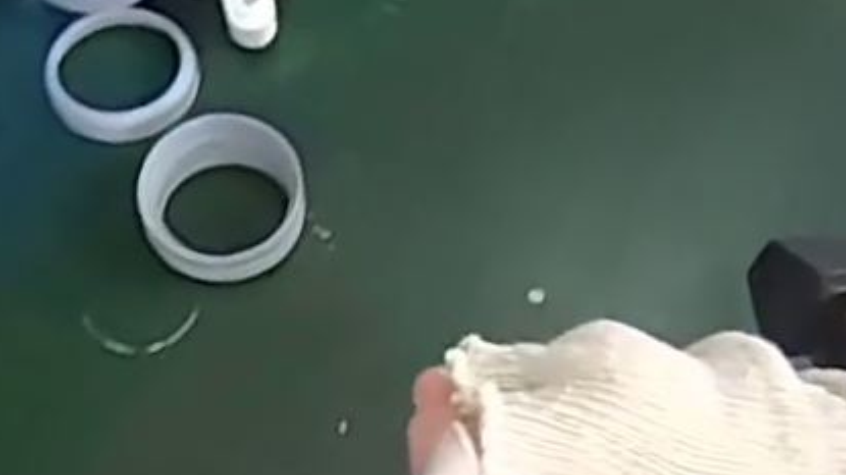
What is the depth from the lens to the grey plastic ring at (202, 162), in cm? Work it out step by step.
Edge pixels: (220, 111), (220, 288)
True size across the line of sight: about 6.5 cm
Size in the image = 288 - 111 = 177 px
Focal length: about 1210 px
Distance = focal length * true size / size in the image = 1210 * 6.5 / 177 = 44.4 cm
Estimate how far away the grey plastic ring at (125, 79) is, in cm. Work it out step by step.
Edge pixels: (42, 77), (201, 77)
True size across the line of sight: about 6.2 cm
Size in the image = 201 - 42 = 159 px
Distance = focal length * true size / size in the image = 1210 * 6.2 / 159 = 47.2 cm
